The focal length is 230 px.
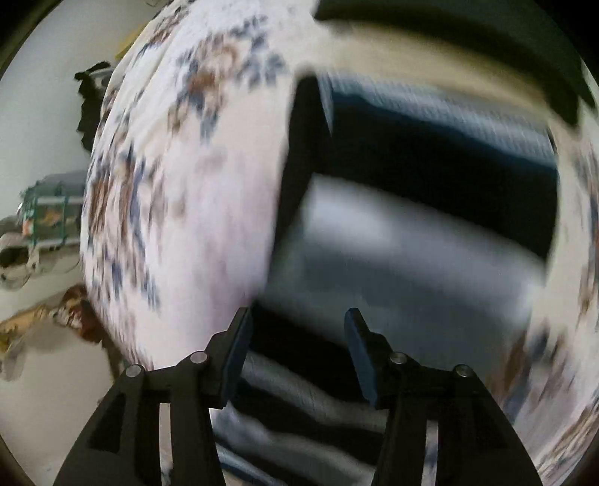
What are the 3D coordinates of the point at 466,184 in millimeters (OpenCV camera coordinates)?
(103, -40, 113)

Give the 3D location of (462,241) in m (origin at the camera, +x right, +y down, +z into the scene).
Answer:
(0.098, -0.005, 0.116)

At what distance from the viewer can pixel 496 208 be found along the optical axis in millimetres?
105

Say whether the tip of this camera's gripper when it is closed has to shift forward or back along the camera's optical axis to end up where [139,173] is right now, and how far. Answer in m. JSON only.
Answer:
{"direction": "forward", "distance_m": 0.130}

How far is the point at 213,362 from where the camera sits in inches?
2.75

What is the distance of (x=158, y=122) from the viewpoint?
0.791 feet

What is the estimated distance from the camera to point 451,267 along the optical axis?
0.119 metres

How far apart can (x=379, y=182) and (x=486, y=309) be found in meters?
0.111

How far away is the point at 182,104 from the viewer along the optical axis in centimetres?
22.2

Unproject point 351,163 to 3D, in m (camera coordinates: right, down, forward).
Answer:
(0.033, -0.056, 0.141)

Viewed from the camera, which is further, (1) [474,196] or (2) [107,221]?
(2) [107,221]

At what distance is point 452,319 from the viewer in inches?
4.71

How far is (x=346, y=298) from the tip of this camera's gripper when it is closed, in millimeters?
33

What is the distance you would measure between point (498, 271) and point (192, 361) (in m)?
0.169

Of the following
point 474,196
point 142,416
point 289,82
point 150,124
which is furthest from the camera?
point 150,124

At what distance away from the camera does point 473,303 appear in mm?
114

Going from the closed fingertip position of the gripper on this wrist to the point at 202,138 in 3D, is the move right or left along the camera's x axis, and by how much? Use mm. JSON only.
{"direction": "left", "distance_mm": 106}

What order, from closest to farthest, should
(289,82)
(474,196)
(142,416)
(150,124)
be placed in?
(142,416) < (474,196) < (289,82) < (150,124)

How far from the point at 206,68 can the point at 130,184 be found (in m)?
0.202

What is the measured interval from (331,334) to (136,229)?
0.291m

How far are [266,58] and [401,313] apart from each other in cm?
26.1

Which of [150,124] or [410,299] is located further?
[150,124]

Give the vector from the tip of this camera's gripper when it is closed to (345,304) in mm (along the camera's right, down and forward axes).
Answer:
(28, 0, 18)

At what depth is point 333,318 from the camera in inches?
5.94

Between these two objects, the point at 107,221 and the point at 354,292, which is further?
the point at 107,221

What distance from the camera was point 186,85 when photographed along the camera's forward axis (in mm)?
219

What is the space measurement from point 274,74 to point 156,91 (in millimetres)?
229
